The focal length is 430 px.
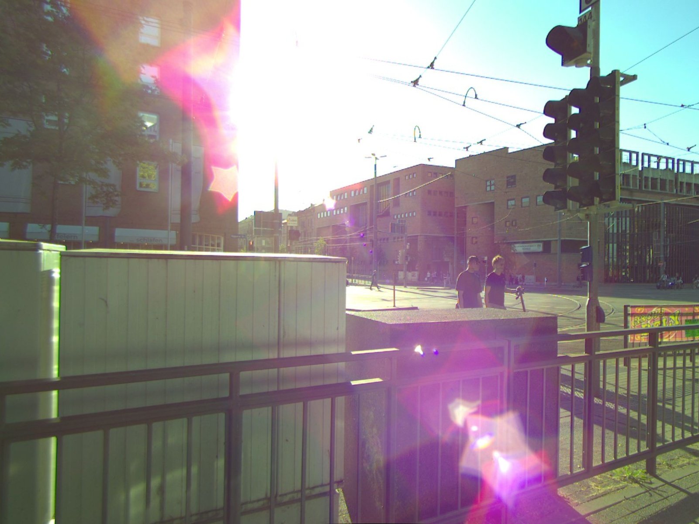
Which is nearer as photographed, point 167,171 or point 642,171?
point 167,171

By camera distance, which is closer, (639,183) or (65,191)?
(65,191)

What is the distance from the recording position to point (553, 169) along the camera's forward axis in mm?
5084

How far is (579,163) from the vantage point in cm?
470

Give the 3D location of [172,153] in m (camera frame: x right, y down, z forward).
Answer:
(-5.42, -3.21, 13.69)

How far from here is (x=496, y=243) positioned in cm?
6104

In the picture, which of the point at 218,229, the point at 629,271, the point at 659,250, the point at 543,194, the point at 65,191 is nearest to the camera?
the point at 543,194

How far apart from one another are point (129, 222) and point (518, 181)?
186ft

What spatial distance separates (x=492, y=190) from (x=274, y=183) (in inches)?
1861

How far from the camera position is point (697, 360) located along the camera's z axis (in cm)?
688

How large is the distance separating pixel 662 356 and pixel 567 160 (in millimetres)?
4713

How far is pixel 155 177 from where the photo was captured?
86.9 feet

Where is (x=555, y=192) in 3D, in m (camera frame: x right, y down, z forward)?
(2.48, -0.80, 5.02)

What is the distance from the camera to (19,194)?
65.0ft

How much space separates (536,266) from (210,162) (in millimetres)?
51436

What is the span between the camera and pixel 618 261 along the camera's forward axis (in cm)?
6211

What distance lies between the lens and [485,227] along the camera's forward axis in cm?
7193

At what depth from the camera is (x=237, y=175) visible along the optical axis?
28.4 metres

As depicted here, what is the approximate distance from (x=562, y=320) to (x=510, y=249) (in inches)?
2012

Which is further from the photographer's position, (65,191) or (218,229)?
(218,229)

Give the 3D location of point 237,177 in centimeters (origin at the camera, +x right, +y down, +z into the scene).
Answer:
(-719, -527, 2840)

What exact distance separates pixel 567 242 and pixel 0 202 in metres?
67.4

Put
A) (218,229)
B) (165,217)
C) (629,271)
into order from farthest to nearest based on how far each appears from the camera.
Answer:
(629,271), (218,229), (165,217)
